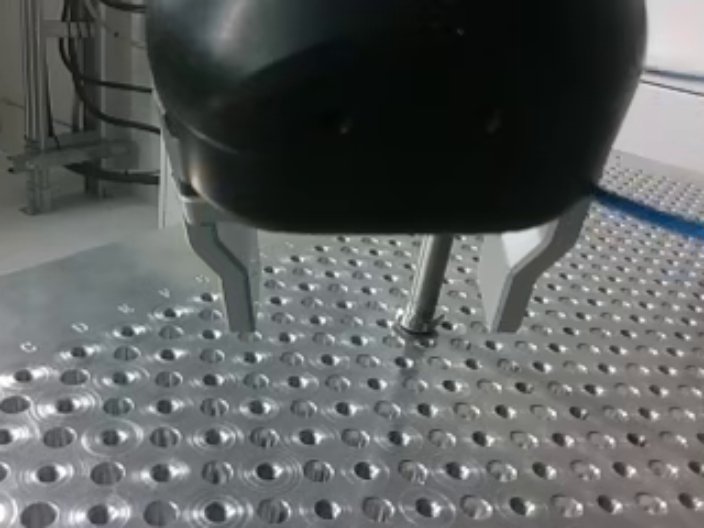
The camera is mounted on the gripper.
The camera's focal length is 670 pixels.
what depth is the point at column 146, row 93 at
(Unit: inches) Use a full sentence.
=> The point at column 146, row 93 lies at roughly 75.7 in from the camera.
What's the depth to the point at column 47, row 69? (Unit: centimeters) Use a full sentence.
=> The camera is separated from the point at column 47, row 69 by 179.3 cm.
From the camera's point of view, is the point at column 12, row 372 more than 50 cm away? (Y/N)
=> N
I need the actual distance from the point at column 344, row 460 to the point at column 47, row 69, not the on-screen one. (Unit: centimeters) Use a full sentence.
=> The straight-line distance between the point at column 344, row 460 and the point at column 47, row 69 is 188.8 cm.
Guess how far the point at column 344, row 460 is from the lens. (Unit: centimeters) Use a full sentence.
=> The camera sees the point at column 344, row 460 at a depth of 19.3 cm.
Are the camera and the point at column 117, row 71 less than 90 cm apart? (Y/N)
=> N
